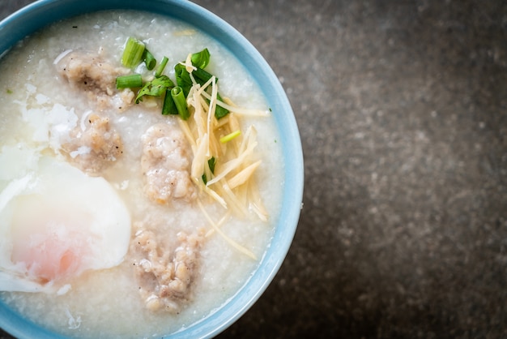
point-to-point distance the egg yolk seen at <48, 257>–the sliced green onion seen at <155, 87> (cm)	9.5
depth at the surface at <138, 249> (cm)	39.0
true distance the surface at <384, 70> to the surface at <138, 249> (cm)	19.0
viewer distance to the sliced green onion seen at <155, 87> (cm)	38.7
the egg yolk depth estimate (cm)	39.7
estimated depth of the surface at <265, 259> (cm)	39.7
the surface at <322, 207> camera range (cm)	48.9
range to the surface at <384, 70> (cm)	49.2
